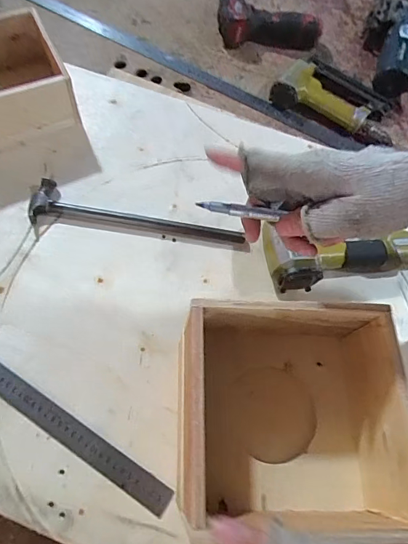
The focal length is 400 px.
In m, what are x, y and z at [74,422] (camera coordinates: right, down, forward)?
(-0.148, 0.170, 0.449)

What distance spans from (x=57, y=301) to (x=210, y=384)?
0.779 feet

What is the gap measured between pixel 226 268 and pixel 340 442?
0.25 meters

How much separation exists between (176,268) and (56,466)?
0.881ft

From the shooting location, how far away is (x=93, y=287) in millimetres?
518

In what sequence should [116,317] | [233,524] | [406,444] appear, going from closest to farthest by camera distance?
[233,524] < [406,444] < [116,317]

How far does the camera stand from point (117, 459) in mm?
442

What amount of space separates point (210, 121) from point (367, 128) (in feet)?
0.88

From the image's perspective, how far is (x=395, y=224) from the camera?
28.0 cm

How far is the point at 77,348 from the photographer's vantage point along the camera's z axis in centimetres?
48.3

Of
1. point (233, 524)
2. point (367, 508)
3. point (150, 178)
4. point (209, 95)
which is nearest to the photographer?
point (233, 524)

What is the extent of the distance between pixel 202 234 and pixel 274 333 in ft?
0.67

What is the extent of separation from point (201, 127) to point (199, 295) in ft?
0.96

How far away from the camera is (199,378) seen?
11.74 inches

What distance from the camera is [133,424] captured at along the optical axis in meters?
0.46

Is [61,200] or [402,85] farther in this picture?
[402,85]

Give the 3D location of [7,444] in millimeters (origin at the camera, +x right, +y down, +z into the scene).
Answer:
(-217, 189, 433)

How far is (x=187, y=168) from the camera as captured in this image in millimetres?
608

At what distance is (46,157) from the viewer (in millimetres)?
581

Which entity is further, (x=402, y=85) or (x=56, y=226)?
(x=402, y=85)

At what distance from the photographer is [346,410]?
38.4cm

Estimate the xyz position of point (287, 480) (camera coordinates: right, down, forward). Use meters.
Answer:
(0.072, 0.182, 0.359)

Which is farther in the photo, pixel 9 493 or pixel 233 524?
pixel 9 493
